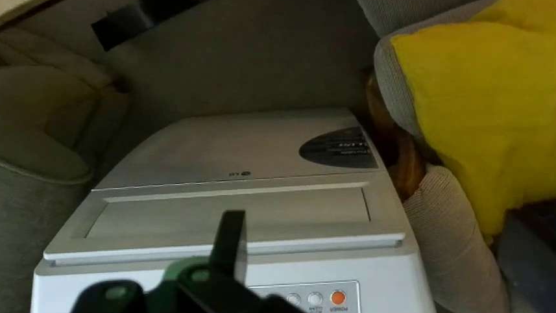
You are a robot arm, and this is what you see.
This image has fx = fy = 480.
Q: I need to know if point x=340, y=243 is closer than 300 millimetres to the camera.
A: No.
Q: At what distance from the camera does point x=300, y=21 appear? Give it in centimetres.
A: 126.3 centimetres or so.
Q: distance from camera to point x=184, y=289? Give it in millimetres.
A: Roughly 110 millimetres from the viewpoint.
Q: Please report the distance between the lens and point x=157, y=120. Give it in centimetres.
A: Around 135.4 centimetres.
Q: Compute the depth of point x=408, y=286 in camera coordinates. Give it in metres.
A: The camera is 0.533 metres from point x=408, y=286.
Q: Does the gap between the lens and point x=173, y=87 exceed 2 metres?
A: No.
